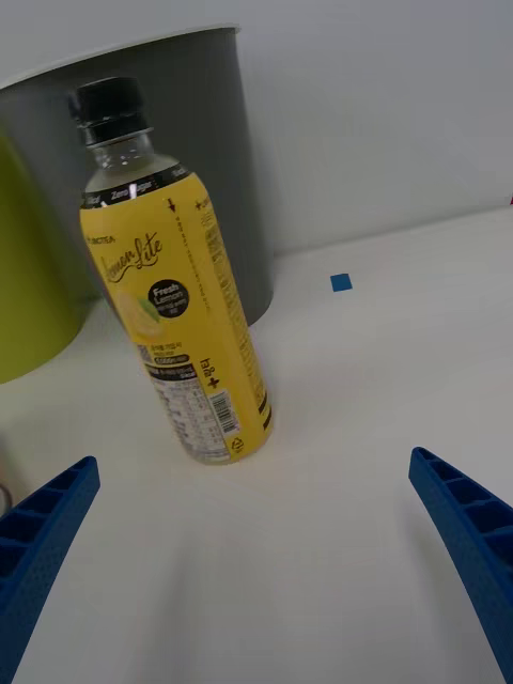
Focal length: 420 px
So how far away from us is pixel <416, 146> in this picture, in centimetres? I'd estimate 46.3 centimetres.
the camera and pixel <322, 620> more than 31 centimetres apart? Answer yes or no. no
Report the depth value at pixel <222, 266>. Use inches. Approximately 8.3 inches.
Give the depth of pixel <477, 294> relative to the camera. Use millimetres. Maybe 353 millimetres.
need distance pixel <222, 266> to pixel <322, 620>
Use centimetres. approx 16.5 centimetres
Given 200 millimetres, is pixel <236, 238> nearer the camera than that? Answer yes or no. no
